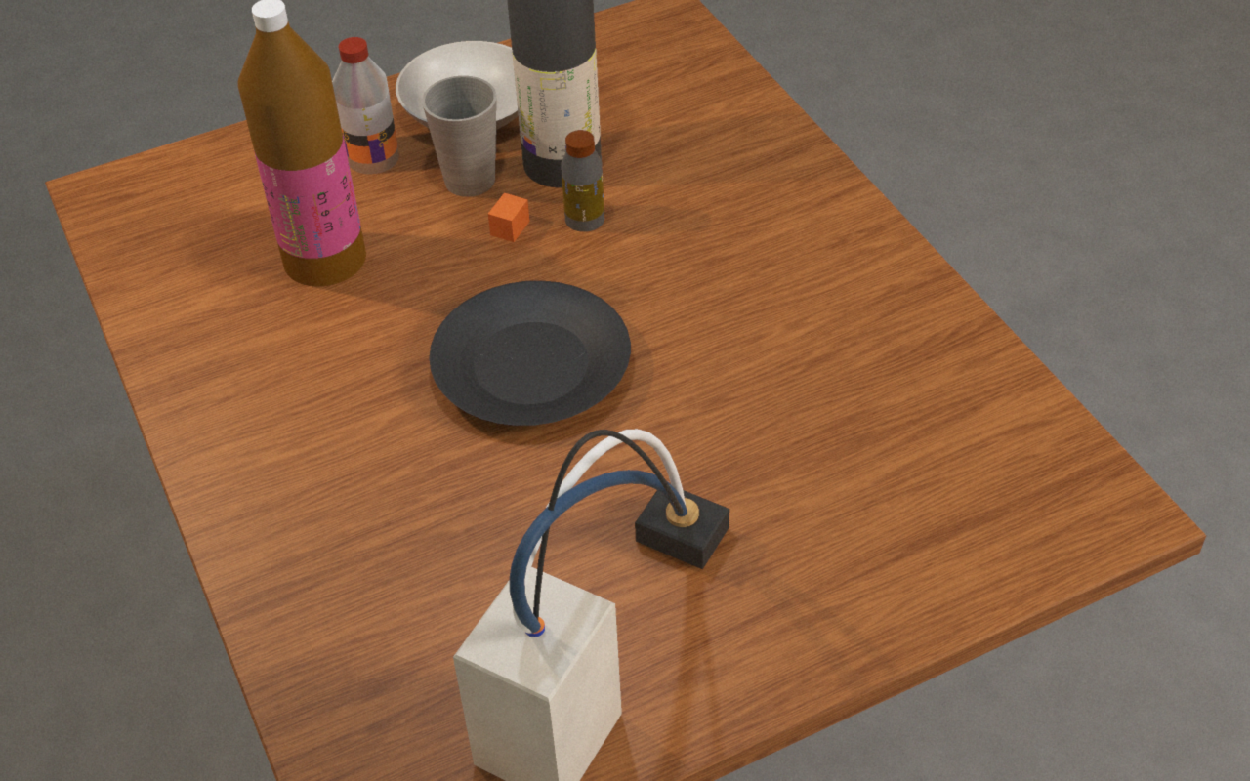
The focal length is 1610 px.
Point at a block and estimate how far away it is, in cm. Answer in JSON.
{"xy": [509, 217], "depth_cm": 169.3}
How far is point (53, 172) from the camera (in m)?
3.193
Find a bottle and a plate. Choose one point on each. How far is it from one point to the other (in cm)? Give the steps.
Bottle: pixel (300, 152), depth: about 154.5 cm
Plate: pixel (529, 352), depth: about 159.4 cm
Offset in the image plane: about 29.0 cm
Depth offset = 159.4 - 154.5 = 4.9 cm
Distance = sqrt(offset in the image plane^2 + depth offset^2) = sqrt(29.0^2 + 4.9^2) = 29.4 cm
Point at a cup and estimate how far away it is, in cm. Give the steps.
Location: (466, 137)
Edge pixels: (459, 76), (459, 195)
Size in pixels = 195 - 76 = 119 px
Actual size: about 12.8 cm
Depth = focal length * actual size / size in pixels = 1610 * 12.8 / 119 = 173.2 cm
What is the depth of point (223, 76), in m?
3.394
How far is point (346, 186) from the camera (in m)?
1.614
